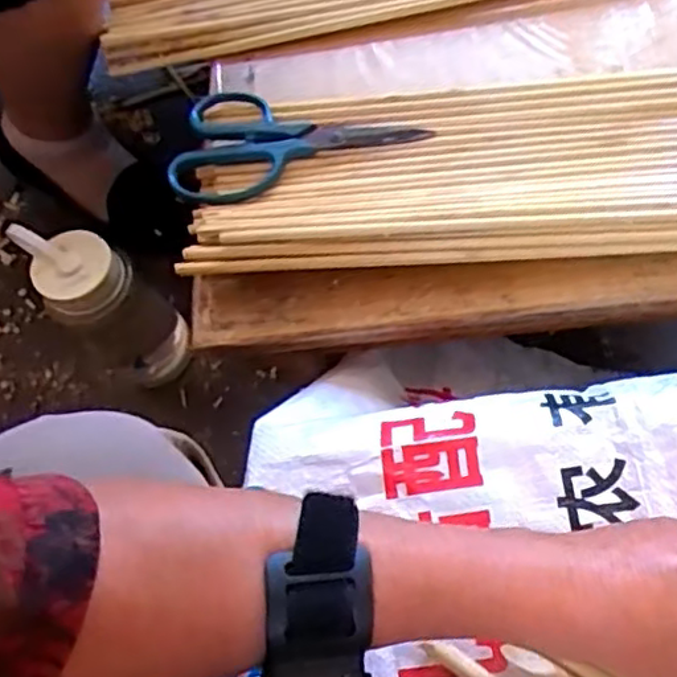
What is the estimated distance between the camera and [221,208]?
21.22 inches

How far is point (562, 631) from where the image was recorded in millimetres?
267

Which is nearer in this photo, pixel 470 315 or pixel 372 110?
pixel 470 315

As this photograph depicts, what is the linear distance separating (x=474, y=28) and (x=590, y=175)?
175 mm

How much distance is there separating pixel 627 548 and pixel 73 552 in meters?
0.20

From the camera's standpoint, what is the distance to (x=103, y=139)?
2.719 feet

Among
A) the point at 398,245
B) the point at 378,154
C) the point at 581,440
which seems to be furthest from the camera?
the point at 378,154

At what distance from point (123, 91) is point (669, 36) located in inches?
26.34

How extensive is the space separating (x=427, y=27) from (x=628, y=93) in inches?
6.85

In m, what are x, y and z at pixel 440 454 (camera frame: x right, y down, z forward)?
(0.056, 0.061, 0.402)

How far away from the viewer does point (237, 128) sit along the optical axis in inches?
21.89

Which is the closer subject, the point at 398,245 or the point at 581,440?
the point at 581,440

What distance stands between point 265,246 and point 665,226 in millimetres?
258

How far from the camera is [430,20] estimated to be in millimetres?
594

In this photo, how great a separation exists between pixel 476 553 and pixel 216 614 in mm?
92

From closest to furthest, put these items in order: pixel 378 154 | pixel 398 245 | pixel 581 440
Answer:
pixel 581 440, pixel 398 245, pixel 378 154

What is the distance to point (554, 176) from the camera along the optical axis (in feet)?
1.63

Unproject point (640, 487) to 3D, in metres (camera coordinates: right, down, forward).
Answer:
(0.155, 0.076, 0.373)

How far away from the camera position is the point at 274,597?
26.1 centimetres

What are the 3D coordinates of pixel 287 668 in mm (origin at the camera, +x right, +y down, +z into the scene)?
(-16, 113, 269)

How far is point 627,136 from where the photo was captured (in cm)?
49.7

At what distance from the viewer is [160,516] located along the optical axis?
0.877ft
